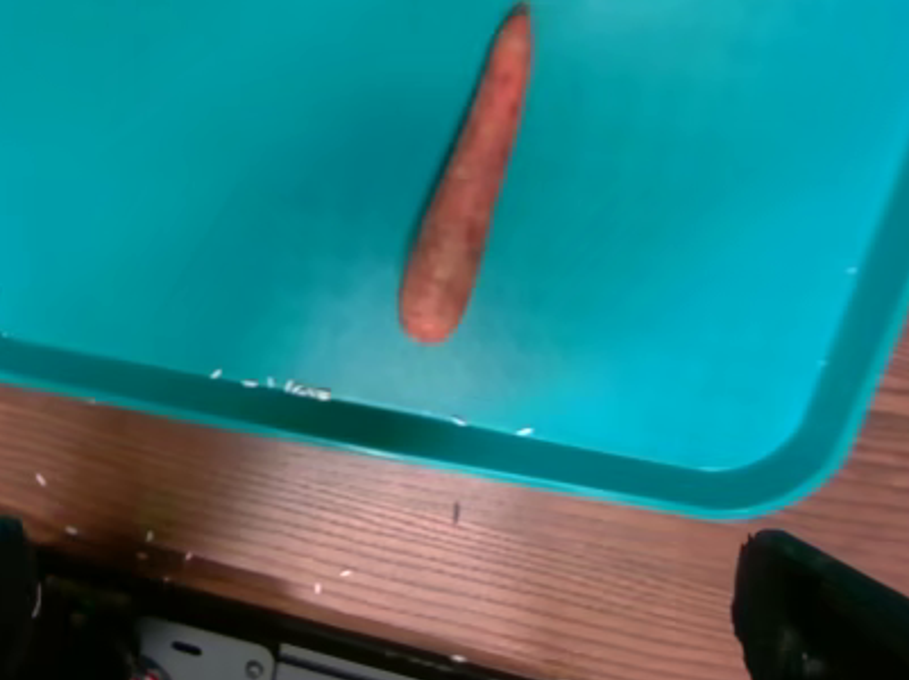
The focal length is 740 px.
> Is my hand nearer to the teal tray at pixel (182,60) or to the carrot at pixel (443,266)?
The carrot sits closer.
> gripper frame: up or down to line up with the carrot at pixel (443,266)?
Move down.
